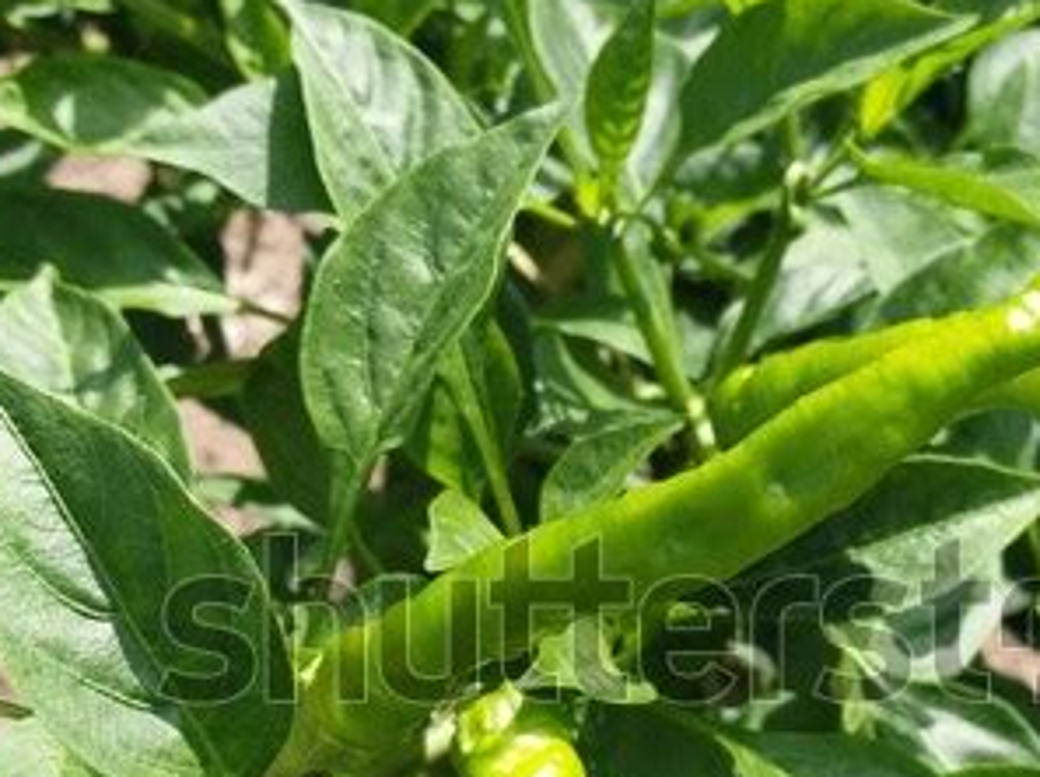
For my lab report, what is the width of the plant stem seen at (765, 267)? [mm] Answer in a sentence.
Answer:
The real-world width of the plant stem seen at (765, 267) is close to 5 millimeters.
depth from camera for the plant stem seen at (765, 267)
[mm] Answer in a sentence.
Answer:
In camera coordinates, the plant stem seen at (765, 267) has a depth of 606 millimeters.
Need depth of the curved green chili pepper seen at (712, 502) from the camera. [mm] Answer in a sentence.
Answer:
As far as I can tell, the curved green chili pepper seen at (712, 502) is 535 millimeters from the camera.
